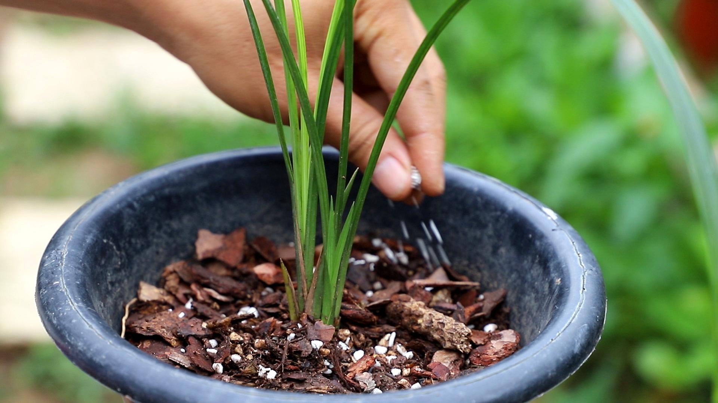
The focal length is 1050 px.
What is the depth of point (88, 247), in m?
0.449
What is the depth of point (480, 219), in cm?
51.1
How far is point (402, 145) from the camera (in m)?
0.506
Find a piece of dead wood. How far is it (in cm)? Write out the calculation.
Pixel: (429, 323)
Opposite edges: (390, 303), (470, 344)
Apparent size = sqrt((470 - 390)^2 + (344 - 303)^2) = 90 px
Actual size: about 4.1 cm
Distance from the camera = focal length * actual size / apparent size = 1050 * 4.1 / 90 = 47.8 cm
